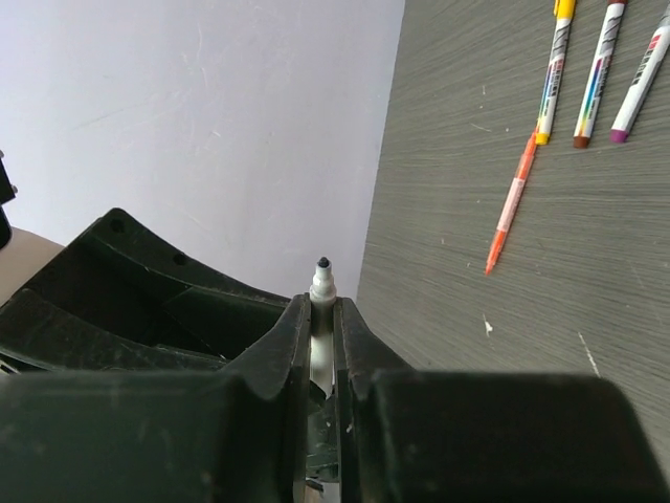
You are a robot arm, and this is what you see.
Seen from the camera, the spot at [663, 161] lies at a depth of 255 mm.
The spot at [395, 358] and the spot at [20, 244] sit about 176 mm from each other.
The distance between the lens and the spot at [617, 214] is 279 mm.
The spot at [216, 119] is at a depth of 638 mm.
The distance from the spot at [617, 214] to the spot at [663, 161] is 41 mm.
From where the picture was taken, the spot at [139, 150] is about 612 mm away.
